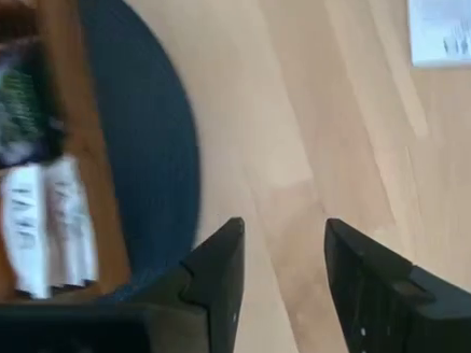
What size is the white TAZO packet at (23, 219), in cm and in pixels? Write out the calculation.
Physical size ≈ 6.6 cm
Opposite edges: (20, 166), (28, 292)
Size in the image = √((28 - 20)² + (292 - 166)²) = 126 px
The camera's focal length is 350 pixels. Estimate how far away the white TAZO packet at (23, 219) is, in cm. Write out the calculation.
Depth = focal length × physical size / size in the image = 350 × 6.6 / 126 = 18.3 cm
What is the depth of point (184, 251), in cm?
25.0
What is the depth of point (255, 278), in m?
0.251
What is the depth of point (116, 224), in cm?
24.0
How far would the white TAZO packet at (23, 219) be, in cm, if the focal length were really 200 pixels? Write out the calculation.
Depth = focal length × physical size / size in the image = 200 × 6.6 / 126 = 10.5 cm
